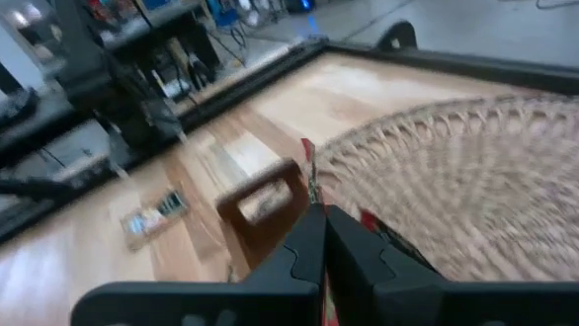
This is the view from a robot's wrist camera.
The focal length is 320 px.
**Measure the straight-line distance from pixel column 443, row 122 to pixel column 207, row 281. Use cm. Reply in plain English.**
My estimate is 27.0 centimetres.

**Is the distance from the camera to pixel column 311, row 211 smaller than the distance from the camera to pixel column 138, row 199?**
yes

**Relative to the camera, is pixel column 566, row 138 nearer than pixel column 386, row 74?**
yes

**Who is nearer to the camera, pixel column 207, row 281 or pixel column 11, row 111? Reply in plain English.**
It looks like pixel column 207, row 281 is nearer.

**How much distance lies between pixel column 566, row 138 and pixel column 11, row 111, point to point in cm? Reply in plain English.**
Estimated: 111.5 centimetres.

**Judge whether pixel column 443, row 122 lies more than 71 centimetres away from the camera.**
no

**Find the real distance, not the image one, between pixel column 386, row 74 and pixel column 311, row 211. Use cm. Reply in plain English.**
Approximately 39.8 centimetres.

